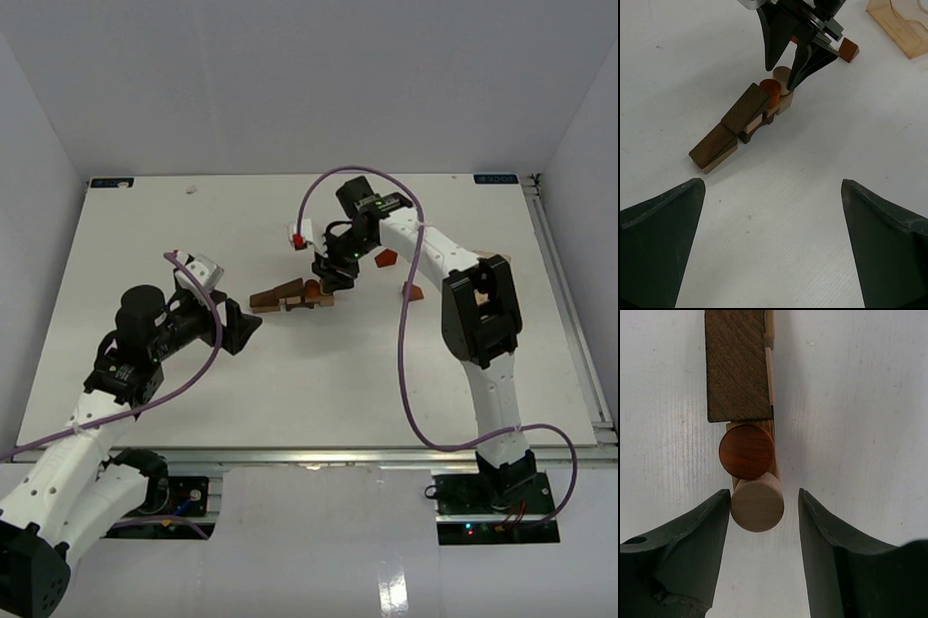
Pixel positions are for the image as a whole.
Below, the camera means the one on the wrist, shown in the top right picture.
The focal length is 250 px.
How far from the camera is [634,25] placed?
44.9 cm

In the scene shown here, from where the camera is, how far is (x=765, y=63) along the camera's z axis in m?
0.344

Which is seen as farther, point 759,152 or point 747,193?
point 759,152

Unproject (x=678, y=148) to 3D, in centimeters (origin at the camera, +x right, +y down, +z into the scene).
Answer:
(-13.7, -0.8, 36.4)

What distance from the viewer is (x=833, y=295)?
1.003ft

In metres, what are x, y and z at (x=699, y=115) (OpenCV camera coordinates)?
(-0.115, -0.059, 0.390)

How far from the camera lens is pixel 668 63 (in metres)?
0.424

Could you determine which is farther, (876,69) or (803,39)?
(876,69)

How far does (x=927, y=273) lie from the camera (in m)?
0.060

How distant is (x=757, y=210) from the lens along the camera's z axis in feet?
1.115

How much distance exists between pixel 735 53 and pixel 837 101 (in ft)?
0.657

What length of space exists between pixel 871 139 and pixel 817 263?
0.213m

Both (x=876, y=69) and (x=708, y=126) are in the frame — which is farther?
(x=876, y=69)

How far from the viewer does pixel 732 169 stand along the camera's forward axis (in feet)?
1.181

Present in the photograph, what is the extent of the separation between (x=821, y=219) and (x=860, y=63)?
30.8 centimetres

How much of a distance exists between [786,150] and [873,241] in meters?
0.288

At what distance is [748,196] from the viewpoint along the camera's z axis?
346 mm
